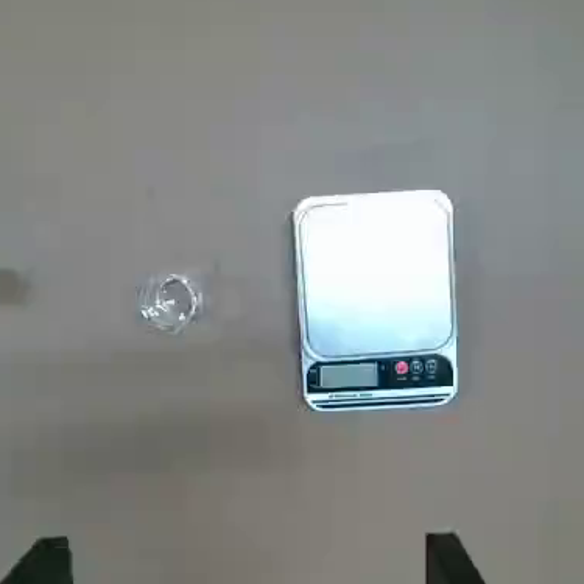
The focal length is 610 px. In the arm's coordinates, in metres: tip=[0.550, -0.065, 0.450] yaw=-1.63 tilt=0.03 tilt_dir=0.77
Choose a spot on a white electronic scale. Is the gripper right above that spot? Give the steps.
White electronic scale: at (377, 301)
Where the gripper would land: (291, 340)
Gap right in the picture ≈ 0.082 m
Gap up in the picture ≈ 0.039 m
Picture right, in the arm's axes = (cos(yaw), sin(yaw)) = (cos(-1.63), sin(-1.63)) = (-0.059, -0.998)
Picture up, in the arm's axes = (-sin(yaw), cos(yaw)) = (0.998, -0.059)
Move = gap right * picture right + gap up * picture up = 0.082 * (-0.059, -0.998) + 0.039 * (0.998, -0.059) = (0.034, -0.084) m
Goal = tip + move = (0.550, -0.065) + (0.034, -0.084) = (0.584, -0.149) m
Length of the move = sqrt(0.034^2 + (-0.084)^2) = 0.091 m
Lined up (within 0.02 m)? 0.091 >= 0.02, so no
